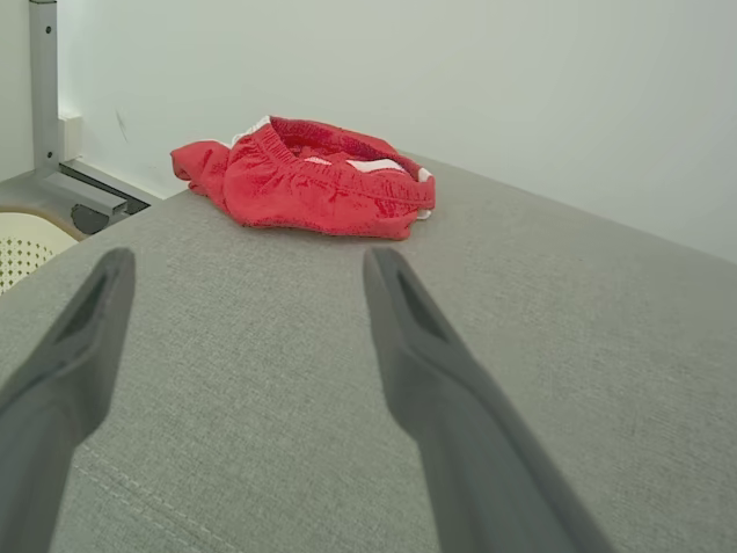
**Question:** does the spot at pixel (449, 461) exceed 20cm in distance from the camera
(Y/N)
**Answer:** N

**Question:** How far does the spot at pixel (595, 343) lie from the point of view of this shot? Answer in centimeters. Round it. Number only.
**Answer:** 36

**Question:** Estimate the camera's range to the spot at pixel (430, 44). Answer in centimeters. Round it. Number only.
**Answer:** 75

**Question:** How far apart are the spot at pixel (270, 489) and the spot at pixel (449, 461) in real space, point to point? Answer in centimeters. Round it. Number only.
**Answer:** 19

